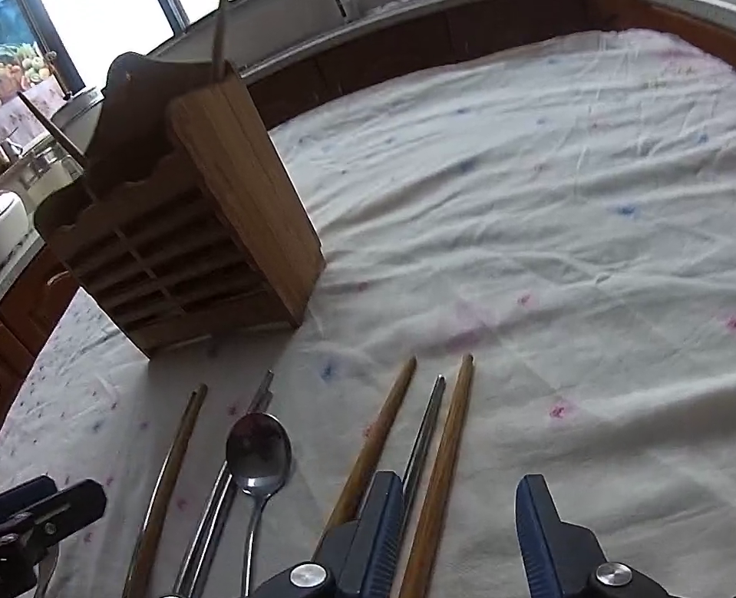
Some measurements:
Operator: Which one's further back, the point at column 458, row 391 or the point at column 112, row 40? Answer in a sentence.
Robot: The point at column 112, row 40 is deeper.
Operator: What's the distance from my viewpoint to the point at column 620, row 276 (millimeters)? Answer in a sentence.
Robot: The point at column 620, row 276 sits about 194 millimeters away.
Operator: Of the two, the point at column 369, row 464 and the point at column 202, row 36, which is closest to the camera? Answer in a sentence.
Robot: The point at column 369, row 464 is nearer.
